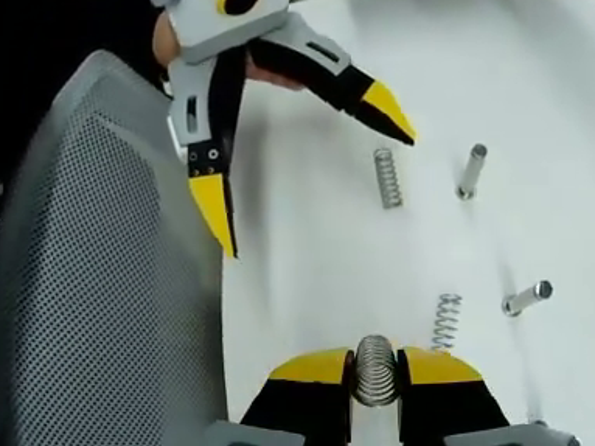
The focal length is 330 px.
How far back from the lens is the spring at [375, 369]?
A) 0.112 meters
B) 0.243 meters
A
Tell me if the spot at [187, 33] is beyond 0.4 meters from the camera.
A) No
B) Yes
A
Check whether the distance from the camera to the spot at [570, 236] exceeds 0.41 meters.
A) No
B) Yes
A
